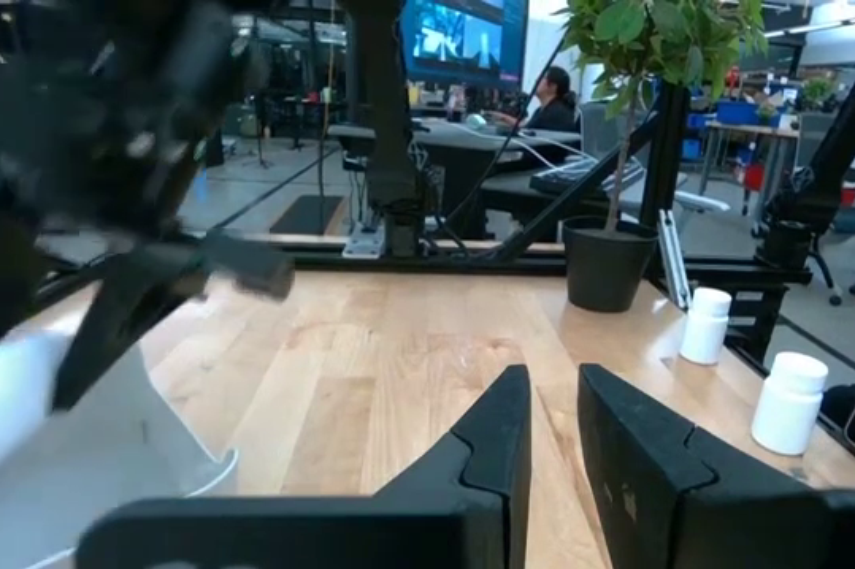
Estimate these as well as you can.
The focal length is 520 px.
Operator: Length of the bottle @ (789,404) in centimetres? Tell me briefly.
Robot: Roughly 8.0 cm at its longest.
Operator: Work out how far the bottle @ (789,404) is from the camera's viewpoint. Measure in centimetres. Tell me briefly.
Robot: 38.3 cm, roughly.
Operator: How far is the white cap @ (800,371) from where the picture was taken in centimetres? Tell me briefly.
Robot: 37.7 cm from the camera.
